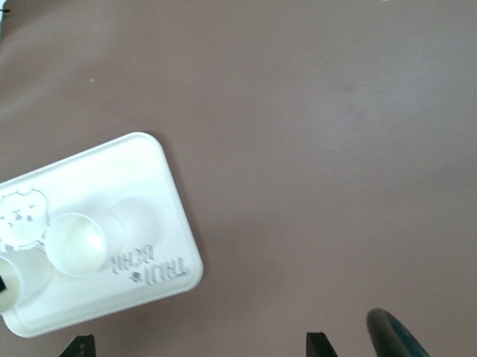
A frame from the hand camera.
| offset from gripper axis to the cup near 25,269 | left: 23.4 cm; down: 4.8 cm |
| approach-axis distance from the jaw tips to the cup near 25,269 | 27.6 cm |
